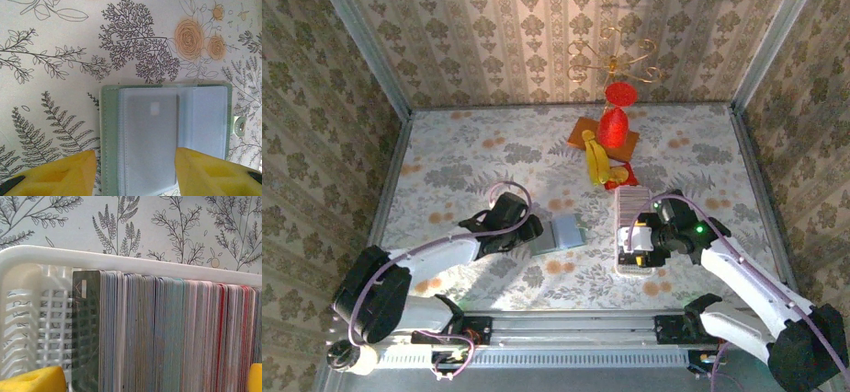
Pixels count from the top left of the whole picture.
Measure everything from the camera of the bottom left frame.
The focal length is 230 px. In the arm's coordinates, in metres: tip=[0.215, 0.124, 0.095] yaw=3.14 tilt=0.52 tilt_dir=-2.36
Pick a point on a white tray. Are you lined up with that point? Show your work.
White tray: at (26, 259)
Where the gripper would land: (137, 354)
Offset right in the picture ≈ -0.051 m
Offset up in the picture ≈ 0.051 m
Picture right, in the arm's axes = (cos(yaw), sin(yaw)) = (cos(3.14), sin(3.14)) = (-1.000, 0.002)
Picture up, in the arm's axes = (-sin(yaw), cos(yaw)) = (-0.002, -1.000)
Move = offset right · picture right + offset up · picture up = -0.051 · (-1.000, 0.002) + 0.051 · (-0.002, -1.000) = (0.051, -0.051) m
Goal = tip + move = (0.215, 0.124) + (0.051, -0.051) = (0.266, 0.073) m
Length of the move = √(0.051² + (-0.051)²) = 0.072 m
Lined up (within 0.02 m)? 0.072 ≥ 0.02, so no
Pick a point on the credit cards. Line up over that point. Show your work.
Credit cards: at (199, 349)
Where the gripper would land: (137, 354)
Offset right in the picture ≈ 0.039 m
Offset up in the picture ≈ -0.003 m
Picture right, in the arm's axes = (cos(yaw), sin(yaw)) = (cos(3.14), sin(3.14)) = (-1.000, 0.002)
Picture up, in the arm's axes = (-sin(yaw), cos(yaw)) = (-0.002, -1.000)
Move = offset right · picture right + offset up · picture up = 0.039 · (-1.000, 0.002) + (-0.003) · (-0.002, -1.000) = (-0.039, 0.003) m
Goal = tip + move = (0.215, 0.124) + (-0.039, 0.003) = (0.176, 0.127) m
Length of the move = √((-0.039)² + 0.003²) = 0.039 m
Already lined up (within 0.02 m)? 0.039 ≥ 0.02, so no
